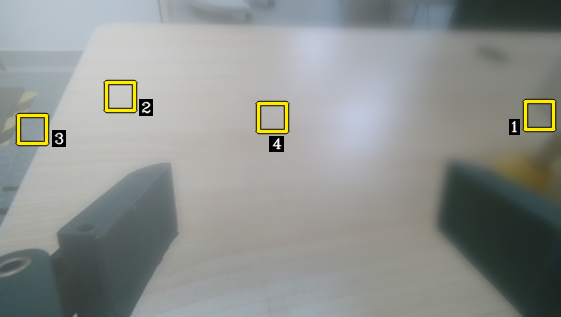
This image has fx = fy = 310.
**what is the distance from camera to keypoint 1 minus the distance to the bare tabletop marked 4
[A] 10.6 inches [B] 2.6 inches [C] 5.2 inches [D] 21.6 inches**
B

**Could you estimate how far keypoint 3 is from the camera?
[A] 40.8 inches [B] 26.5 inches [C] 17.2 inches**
A

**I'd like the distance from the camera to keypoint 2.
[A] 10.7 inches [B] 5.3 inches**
A

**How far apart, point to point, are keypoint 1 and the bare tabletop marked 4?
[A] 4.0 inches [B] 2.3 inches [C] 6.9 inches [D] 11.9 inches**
D

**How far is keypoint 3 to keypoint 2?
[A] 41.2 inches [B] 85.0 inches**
A

